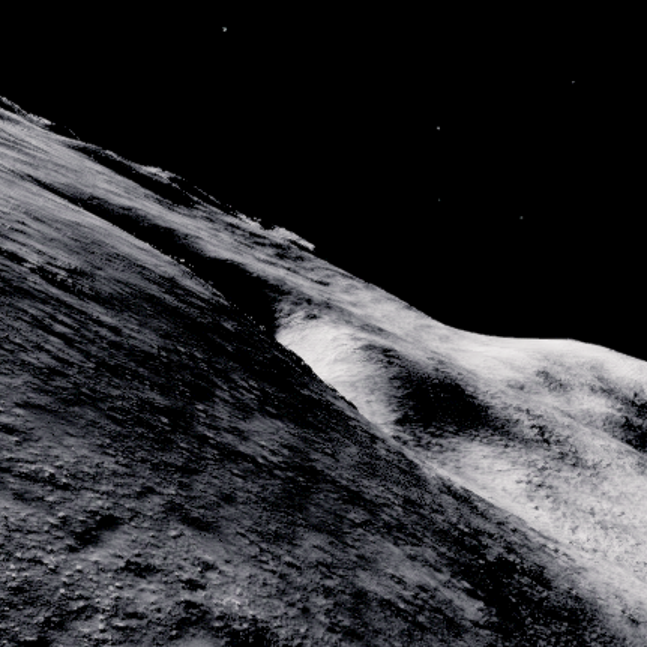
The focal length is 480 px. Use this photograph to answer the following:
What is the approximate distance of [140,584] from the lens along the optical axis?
317 inches

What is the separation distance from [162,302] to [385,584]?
1576 centimetres

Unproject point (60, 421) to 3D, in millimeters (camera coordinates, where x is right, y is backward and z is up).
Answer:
(-5667, -10314, -2054)

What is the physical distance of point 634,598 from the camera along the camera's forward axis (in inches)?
1333

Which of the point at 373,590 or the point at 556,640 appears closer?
the point at 373,590

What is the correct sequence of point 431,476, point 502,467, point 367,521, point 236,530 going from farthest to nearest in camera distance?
point 502,467 → point 431,476 → point 367,521 → point 236,530

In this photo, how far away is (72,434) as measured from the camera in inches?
402

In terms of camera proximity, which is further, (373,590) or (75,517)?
(373,590)

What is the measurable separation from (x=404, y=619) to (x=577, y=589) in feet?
67.9

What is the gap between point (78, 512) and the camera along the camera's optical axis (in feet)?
27.7

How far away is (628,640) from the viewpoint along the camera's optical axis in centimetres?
2647

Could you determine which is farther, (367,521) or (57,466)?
(367,521)

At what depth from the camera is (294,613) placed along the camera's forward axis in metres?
10.3

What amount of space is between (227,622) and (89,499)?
10.6 feet

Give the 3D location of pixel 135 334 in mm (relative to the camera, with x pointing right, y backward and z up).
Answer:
(-7122, -17916, -337)

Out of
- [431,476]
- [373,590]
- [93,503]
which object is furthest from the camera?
[431,476]

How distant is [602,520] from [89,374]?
75.0 metres

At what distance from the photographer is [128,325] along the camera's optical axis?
18186 millimetres

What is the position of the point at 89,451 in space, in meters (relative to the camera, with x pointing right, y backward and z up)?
(-4.92, -10.13, -2.62)

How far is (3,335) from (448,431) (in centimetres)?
7781

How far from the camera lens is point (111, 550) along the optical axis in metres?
8.24

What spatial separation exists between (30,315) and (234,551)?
877 centimetres

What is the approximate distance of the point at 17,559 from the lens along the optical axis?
6.84m
